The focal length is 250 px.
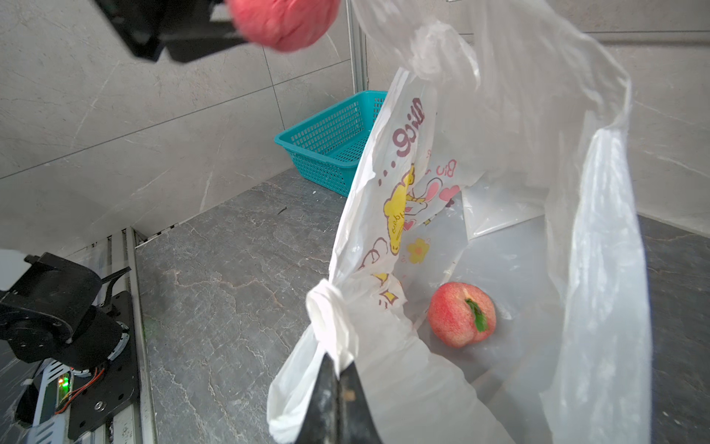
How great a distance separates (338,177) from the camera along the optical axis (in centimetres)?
50.7

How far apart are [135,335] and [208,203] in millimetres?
372

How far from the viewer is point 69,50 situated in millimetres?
428

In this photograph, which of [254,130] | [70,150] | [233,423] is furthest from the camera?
[254,130]

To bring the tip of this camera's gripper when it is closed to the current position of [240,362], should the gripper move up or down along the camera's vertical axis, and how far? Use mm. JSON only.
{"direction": "down", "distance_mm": 121}

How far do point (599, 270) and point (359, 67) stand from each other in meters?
0.813

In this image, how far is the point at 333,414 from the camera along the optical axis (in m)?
0.066

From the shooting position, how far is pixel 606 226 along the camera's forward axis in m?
0.105

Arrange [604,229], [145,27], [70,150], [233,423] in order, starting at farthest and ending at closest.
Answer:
[70,150] > [233,423] > [145,27] > [604,229]

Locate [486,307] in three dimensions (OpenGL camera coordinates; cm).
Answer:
(15.4, -8.4, -26.5)

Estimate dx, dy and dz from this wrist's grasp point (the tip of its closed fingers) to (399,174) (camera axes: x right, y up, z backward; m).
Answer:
(0.040, 0.083, -0.082)

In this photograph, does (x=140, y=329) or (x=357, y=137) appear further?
(x=357, y=137)

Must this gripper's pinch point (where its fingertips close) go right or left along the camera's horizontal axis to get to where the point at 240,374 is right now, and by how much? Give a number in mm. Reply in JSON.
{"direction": "left", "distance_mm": 129}

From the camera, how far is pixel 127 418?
0.977ft

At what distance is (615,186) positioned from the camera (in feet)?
0.342

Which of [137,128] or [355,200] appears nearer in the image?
[355,200]

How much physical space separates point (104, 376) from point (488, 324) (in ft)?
1.578

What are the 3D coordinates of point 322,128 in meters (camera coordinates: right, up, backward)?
(-0.053, 0.234, -0.661)

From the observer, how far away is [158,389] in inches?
12.49

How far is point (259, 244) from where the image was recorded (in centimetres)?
48.4

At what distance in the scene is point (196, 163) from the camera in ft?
2.050

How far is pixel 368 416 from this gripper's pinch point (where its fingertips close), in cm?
3.2

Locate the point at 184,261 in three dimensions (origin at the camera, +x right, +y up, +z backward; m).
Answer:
(-0.302, -0.071, -0.478)

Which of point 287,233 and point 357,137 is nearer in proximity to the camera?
point 287,233

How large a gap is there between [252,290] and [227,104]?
0.445 meters

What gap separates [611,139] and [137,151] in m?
0.720

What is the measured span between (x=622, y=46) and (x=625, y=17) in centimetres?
3.3
